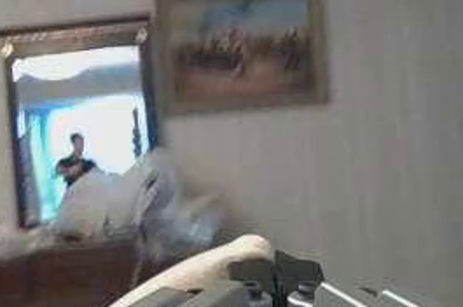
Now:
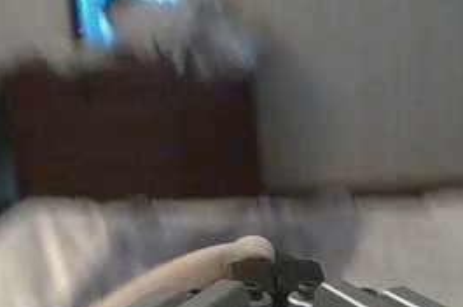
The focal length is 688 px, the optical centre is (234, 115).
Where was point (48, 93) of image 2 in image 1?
out of view
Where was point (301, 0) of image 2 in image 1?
[261, 176]
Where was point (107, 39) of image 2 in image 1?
[54, 223]
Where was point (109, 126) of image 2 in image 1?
out of view
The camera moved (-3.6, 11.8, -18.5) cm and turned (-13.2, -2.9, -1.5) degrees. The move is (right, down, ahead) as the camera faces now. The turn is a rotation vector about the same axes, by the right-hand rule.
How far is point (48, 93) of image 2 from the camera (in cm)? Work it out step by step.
In image 1: out of view, so can't triangulate
Depth ≈ 313.2 cm
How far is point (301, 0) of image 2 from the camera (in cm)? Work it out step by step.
In image 1: (261, 176)
Lens distortion: small
Corrected for the turn = (261, 176) rotated by (13.2, 2.9, 1.5) degrees = (297, 18)
Disparity in y = 18 − 0 = 18 px
Pixels from centre = 18 − 115 = -97 px
Depth = (focal length × move down − pixels from centre × move ahead) / disparity = (688 × 11.8 − (-97) × (-18.5)) / 18 = (8118.4 − 1794.5) / 18 = 6323.9 / 18 = 351.3 cm
